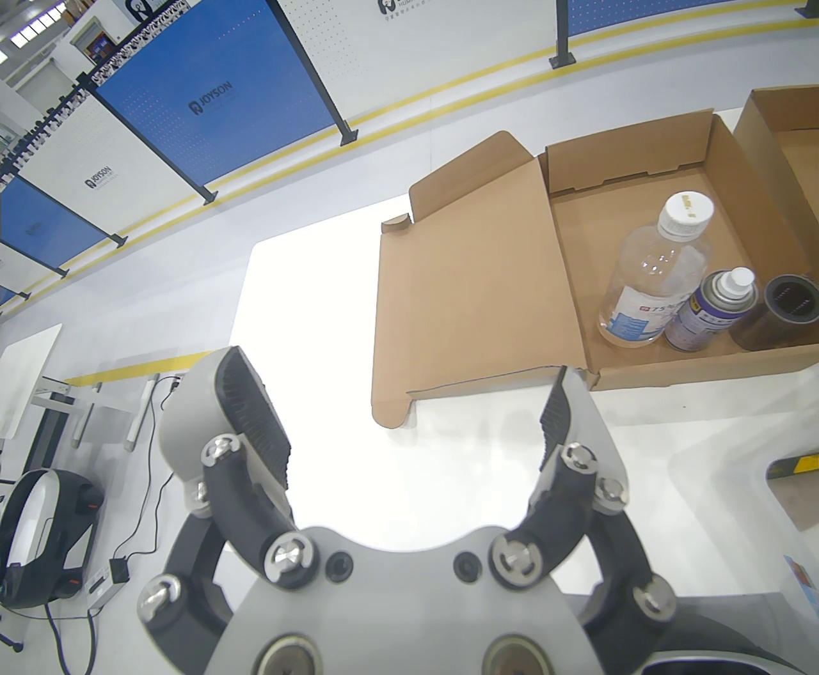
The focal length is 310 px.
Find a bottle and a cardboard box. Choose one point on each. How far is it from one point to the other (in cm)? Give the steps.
Bottle: at (663, 259), depth ≈ 22.4 cm
Cardboard box: at (493, 287), depth ≈ 38.1 cm
Gap across the image ≈ 8.7 cm
Depth gap = 38.1 − 22.4 = 15.7 cm
Total distance = √(gap across the image² + depth gap²) = √(8.7² + 15.7²) = 17.9 cm
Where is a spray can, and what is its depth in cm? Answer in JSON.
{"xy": [726, 296], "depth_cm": 23.4}
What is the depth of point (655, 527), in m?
0.276
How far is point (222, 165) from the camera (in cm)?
251.8
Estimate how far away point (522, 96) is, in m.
1.728
